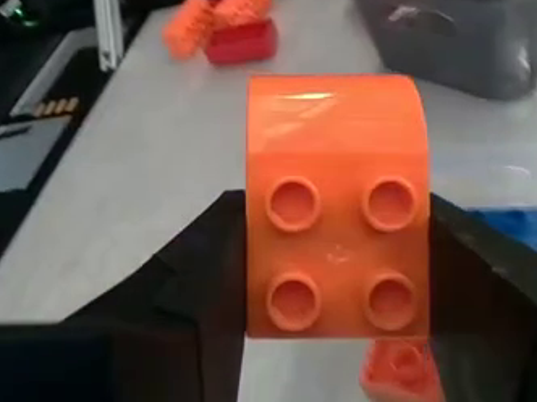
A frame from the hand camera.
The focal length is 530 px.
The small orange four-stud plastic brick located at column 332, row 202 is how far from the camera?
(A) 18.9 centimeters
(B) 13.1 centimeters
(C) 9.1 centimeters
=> C
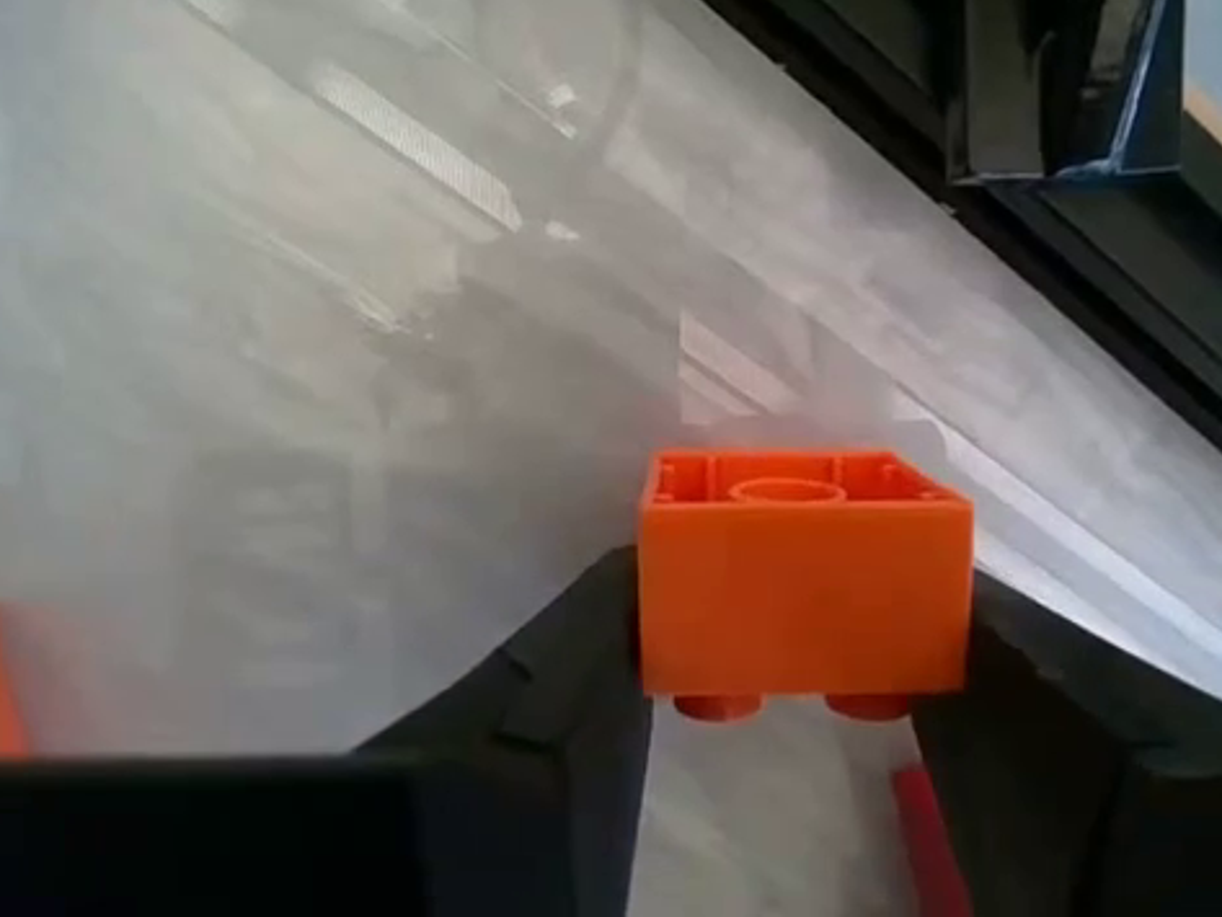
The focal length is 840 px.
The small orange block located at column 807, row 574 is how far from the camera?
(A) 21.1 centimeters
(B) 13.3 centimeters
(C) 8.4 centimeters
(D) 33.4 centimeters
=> C
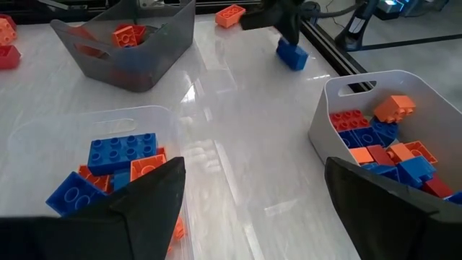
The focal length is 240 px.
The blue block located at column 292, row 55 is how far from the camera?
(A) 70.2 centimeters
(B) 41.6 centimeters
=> B
